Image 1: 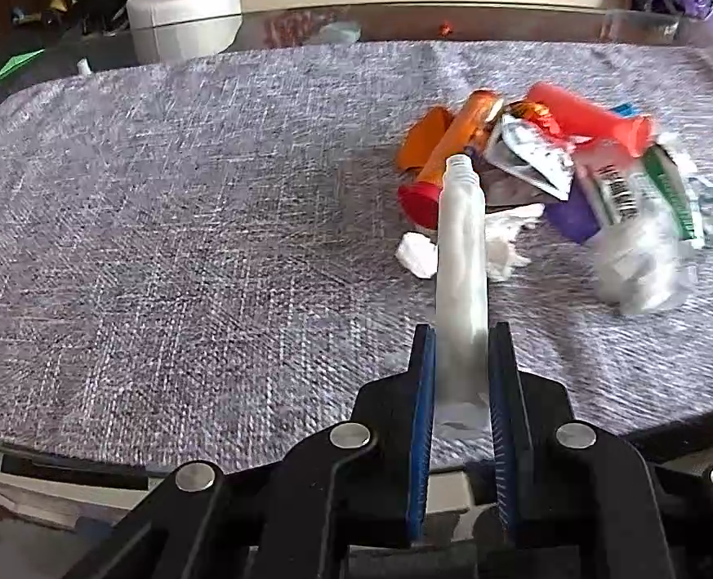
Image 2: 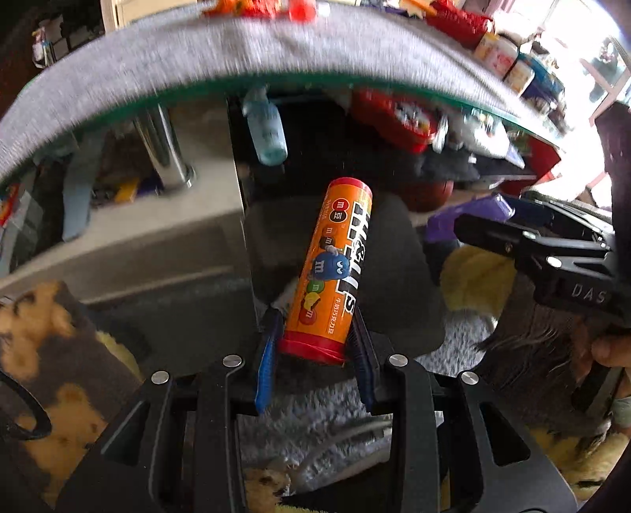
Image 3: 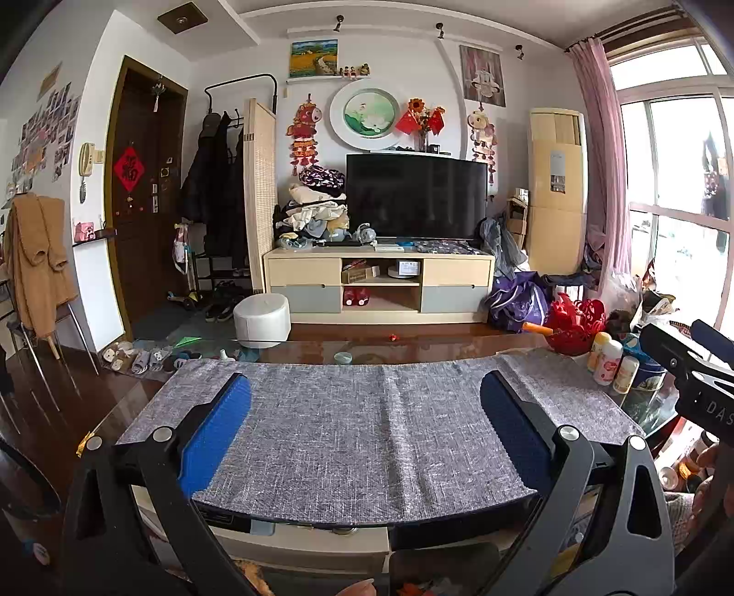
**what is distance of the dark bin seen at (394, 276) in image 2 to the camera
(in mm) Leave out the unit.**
250

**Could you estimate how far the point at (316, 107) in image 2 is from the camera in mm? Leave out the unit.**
362

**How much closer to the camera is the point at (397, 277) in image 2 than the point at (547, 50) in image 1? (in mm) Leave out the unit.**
181

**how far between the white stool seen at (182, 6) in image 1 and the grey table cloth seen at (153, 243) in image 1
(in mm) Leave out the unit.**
1018

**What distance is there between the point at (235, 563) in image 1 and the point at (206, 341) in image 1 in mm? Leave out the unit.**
196

